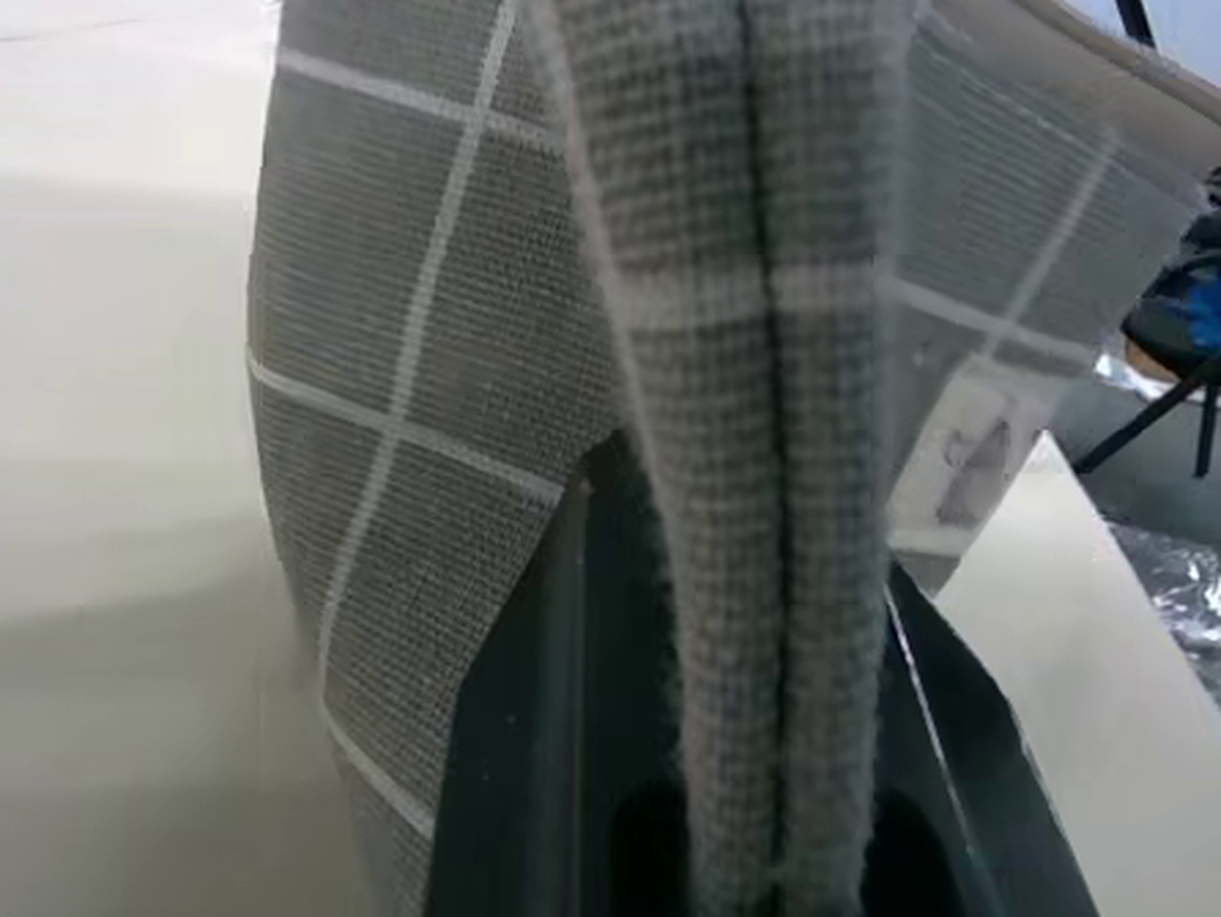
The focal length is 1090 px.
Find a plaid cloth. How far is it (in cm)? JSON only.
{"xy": [874, 192], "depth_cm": 5.9}
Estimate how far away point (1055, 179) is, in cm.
12.3
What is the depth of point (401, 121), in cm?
11.0
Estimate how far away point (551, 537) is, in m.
0.077
